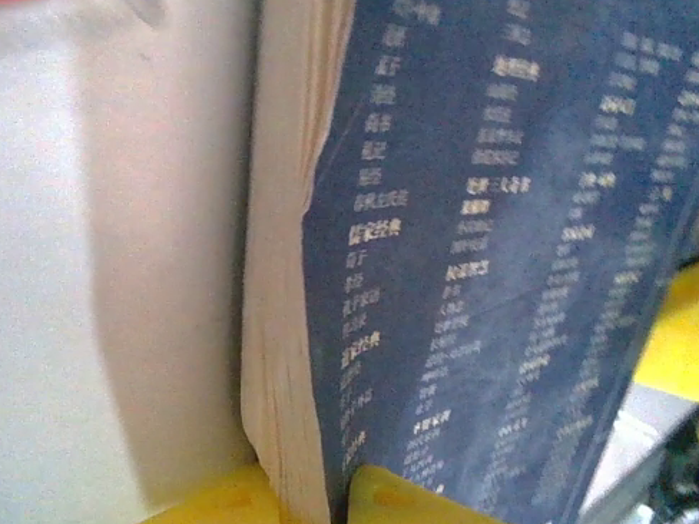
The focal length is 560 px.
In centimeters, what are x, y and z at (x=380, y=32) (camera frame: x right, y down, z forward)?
(0.3, -2.6, 6.4)

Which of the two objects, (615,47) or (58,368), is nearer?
(58,368)

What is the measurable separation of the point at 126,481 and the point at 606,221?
104 mm

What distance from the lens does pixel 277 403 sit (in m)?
0.072

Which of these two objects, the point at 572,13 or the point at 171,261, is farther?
the point at 572,13

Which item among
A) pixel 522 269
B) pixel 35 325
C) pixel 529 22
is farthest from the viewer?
pixel 522 269

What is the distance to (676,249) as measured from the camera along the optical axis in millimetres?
151

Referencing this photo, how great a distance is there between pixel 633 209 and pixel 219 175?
99 mm

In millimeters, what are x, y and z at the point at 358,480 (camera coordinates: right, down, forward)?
(1, 33, 84)

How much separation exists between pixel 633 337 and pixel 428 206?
103mm

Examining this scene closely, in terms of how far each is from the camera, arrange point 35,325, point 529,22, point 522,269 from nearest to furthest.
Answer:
point 35,325 < point 529,22 < point 522,269

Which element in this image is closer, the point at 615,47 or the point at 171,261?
the point at 171,261

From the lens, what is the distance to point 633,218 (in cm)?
12.9

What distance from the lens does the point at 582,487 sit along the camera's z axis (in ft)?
0.569

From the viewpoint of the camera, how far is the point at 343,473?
0.082m

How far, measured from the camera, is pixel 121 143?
2.26 inches

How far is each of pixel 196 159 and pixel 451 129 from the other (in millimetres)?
35

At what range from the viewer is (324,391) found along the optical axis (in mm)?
74

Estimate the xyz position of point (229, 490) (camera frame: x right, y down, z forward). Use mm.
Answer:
(-18, 34, 80)

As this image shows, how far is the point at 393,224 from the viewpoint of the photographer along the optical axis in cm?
7.7

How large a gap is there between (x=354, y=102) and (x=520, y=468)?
0.108 metres

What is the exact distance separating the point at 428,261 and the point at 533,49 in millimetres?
34

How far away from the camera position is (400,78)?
0.227 ft
